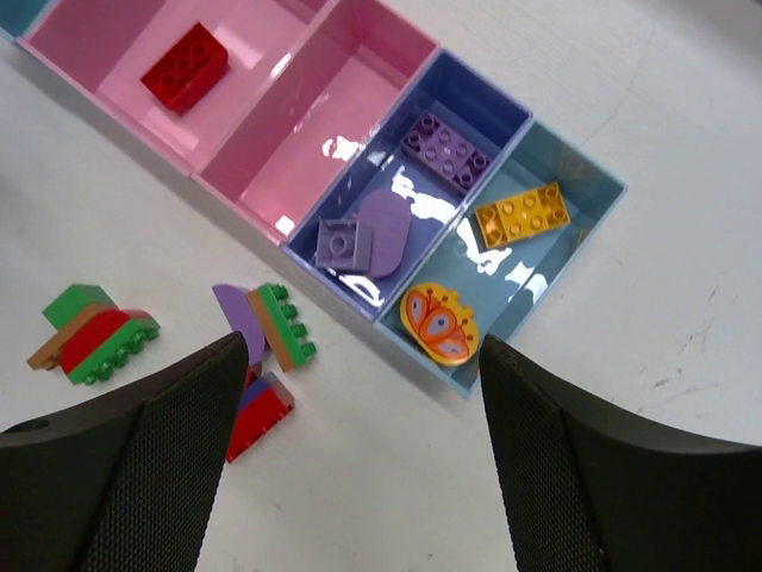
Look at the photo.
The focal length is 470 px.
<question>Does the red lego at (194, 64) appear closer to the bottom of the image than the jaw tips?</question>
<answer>no</answer>
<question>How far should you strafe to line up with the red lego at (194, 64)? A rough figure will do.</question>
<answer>140 millimeters left</answer>
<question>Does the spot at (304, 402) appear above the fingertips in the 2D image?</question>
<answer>no</answer>
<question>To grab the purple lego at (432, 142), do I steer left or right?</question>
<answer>right</answer>
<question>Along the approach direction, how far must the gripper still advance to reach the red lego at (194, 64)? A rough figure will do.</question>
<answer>~279 millimeters</answer>
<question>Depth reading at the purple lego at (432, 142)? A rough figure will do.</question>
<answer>~346 millimeters</answer>
